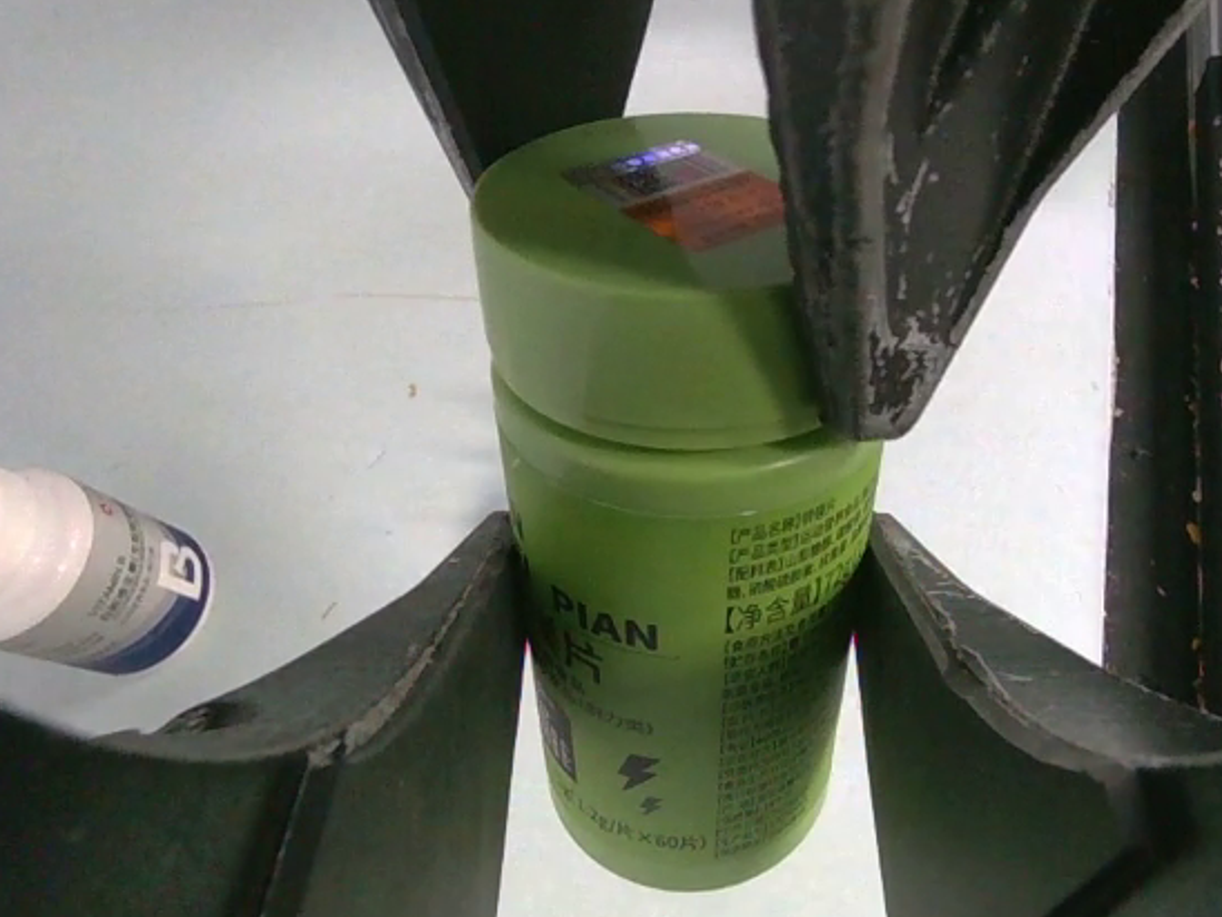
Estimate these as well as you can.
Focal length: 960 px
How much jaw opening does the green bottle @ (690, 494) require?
Something like 4.3 centimetres.
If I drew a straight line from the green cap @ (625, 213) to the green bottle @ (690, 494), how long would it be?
Straight line: 3.0 centimetres.
